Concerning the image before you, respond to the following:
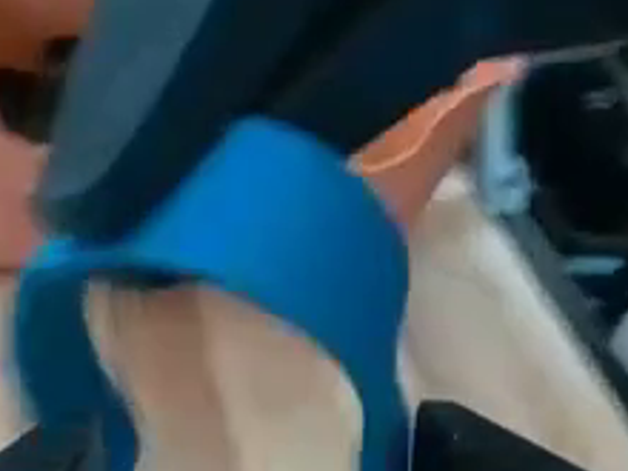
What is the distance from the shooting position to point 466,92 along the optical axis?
406mm

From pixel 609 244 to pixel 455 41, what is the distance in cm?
8.6

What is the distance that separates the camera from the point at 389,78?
0.092 meters

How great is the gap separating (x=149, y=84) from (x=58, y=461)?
0.036 metres

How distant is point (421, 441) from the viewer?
0.342 ft

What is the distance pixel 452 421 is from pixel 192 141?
0.043 metres

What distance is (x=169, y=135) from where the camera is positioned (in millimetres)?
77

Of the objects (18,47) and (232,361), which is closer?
(232,361)

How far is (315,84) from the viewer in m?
0.087

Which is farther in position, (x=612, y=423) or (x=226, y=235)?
(x=612, y=423)

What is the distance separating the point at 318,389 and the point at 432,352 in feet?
0.216

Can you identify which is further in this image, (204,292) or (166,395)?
(204,292)

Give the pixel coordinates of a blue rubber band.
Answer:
[224, 264]

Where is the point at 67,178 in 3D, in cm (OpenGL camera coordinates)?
(-2.1, 0.5, -7.7)

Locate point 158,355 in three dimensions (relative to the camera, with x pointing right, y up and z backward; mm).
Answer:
(-66, -51, -385)

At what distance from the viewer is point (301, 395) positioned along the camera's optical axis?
15.26 inches

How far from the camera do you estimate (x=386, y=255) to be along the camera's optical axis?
0.288ft

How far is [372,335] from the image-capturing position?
85 mm
